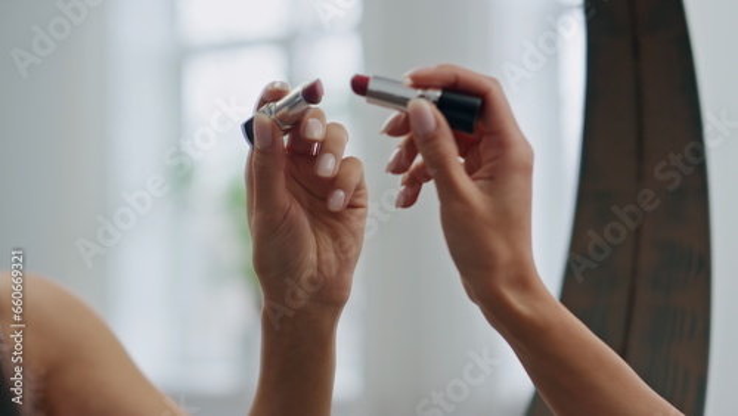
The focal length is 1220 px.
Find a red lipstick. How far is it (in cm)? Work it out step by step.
Pixel: (403, 95)
Edges: (352, 83), (478, 114)
Size in pixels = sqrt((478 - 352)^2 + (114 - 83)^2) = 130 px
Real size ≈ 7.6 cm
Depth = focal length * real size / size in pixels = 1220 * 7.6 / 130 = 71.3 cm
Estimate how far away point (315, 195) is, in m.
0.818
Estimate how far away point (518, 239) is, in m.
0.699
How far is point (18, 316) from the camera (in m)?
0.785
